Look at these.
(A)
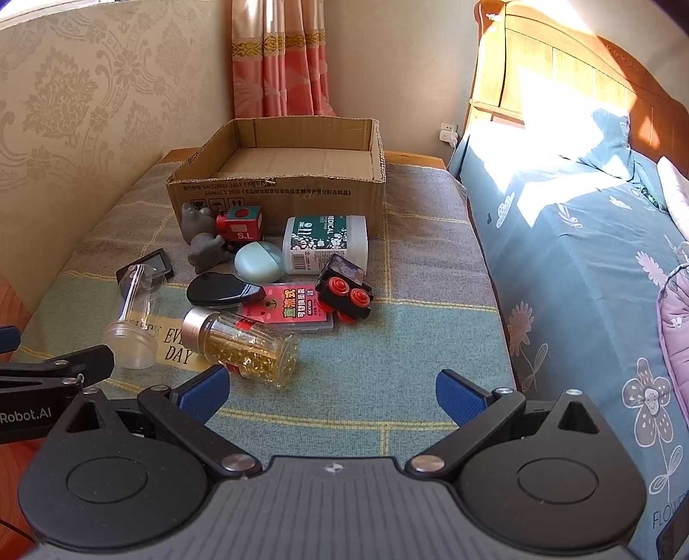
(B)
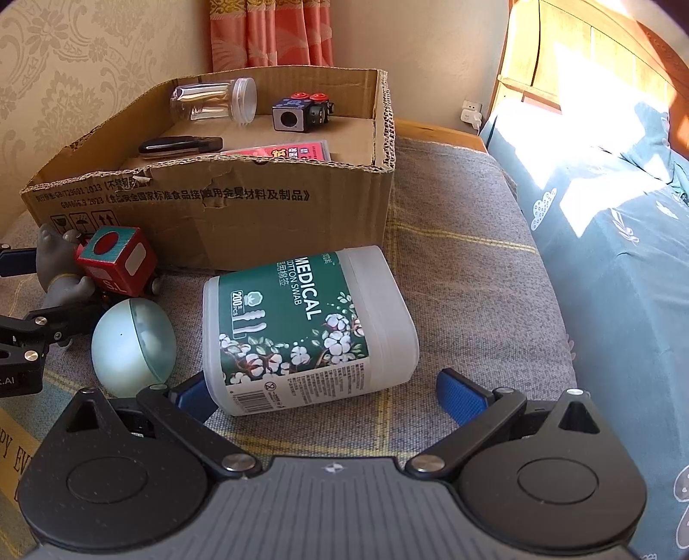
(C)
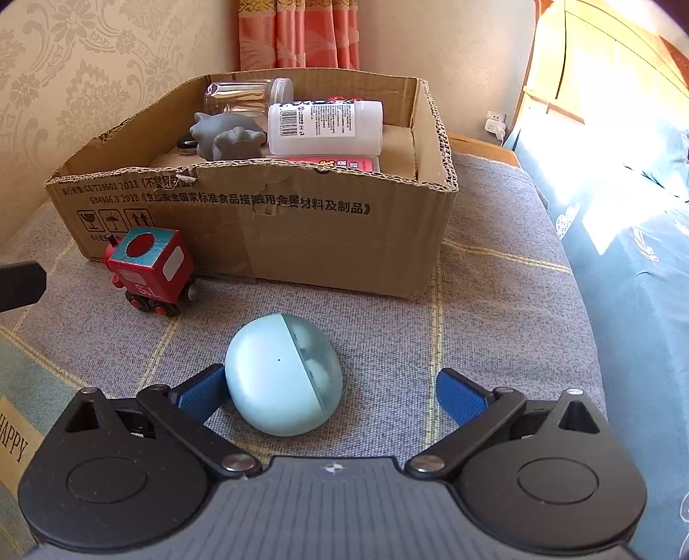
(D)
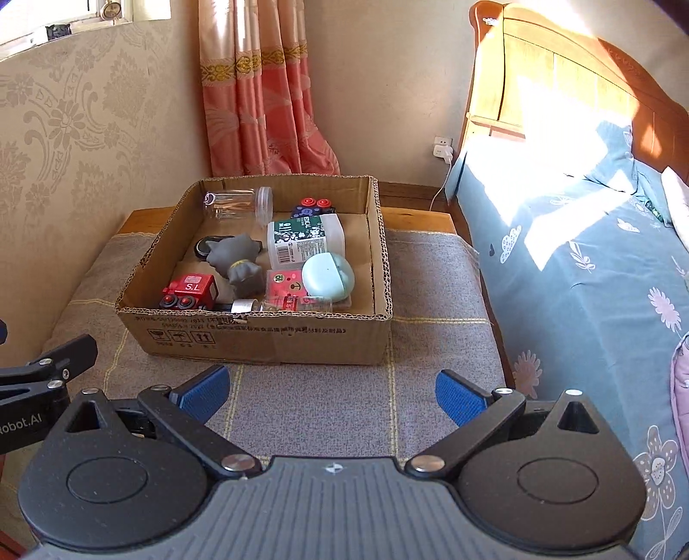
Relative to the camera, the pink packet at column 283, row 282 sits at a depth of 0.334 metres.
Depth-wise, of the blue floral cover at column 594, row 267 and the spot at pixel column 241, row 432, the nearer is the spot at pixel column 241, row 432.
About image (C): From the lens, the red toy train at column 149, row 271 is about 0.134 metres away.
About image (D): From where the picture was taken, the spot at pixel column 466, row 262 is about 0.405 metres away.
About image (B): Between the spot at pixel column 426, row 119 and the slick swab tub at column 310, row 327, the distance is 1.387 metres.
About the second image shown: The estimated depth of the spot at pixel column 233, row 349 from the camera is 0.115 metres.
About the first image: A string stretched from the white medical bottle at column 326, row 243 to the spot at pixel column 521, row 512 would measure 0.282 metres.
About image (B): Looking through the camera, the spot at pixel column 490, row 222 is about 0.232 metres away.
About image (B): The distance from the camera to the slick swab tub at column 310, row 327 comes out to 0.120 metres.
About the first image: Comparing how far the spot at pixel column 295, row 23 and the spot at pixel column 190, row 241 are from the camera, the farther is the spot at pixel column 295, row 23.
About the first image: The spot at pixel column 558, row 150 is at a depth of 0.973 metres.
